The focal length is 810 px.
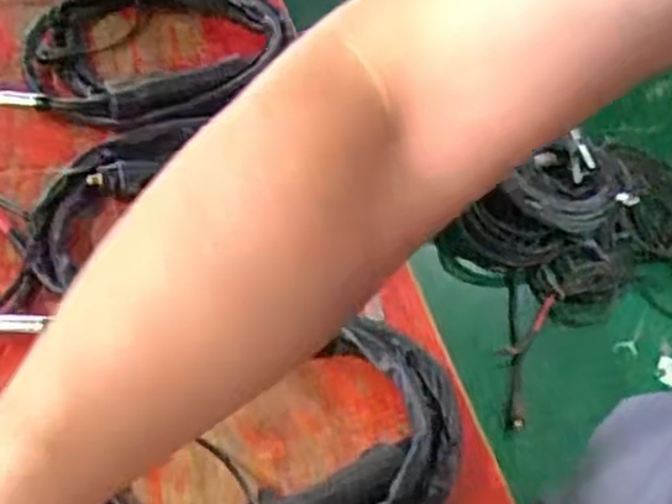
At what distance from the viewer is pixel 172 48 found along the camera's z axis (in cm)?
90.3

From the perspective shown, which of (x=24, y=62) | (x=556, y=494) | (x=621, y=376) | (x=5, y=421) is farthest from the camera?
(x=621, y=376)

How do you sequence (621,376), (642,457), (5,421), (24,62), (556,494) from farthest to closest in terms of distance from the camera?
1. (621,376)
2. (24,62)
3. (556,494)
4. (642,457)
5. (5,421)

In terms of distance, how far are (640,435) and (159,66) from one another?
614mm

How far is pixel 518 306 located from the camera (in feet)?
5.445

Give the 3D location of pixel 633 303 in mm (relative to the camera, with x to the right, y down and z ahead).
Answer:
(586, 102, 1685)

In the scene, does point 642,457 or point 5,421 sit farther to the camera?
point 642,457

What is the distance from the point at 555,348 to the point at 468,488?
1104 millimetres

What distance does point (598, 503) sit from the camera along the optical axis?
611 millimetres

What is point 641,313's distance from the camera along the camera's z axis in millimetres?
1689

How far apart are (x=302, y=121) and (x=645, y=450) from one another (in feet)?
1.405

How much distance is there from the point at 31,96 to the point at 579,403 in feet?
4.043

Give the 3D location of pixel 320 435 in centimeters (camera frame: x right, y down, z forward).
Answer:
(-1.3, 14.4, 64.1)

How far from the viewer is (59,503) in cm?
28.3

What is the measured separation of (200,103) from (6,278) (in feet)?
0.876

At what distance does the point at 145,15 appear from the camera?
905 millimetres

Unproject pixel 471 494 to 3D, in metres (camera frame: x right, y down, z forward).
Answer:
(0.097, 0.177, 0.604)

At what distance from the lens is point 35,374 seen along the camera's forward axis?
0.941 ft

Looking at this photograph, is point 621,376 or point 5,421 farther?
point 621,376

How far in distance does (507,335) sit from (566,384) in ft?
0.495

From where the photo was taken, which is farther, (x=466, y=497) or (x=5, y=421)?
(x=466, y=497)

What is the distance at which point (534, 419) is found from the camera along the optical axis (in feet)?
5.316

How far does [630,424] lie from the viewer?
2.104 feet
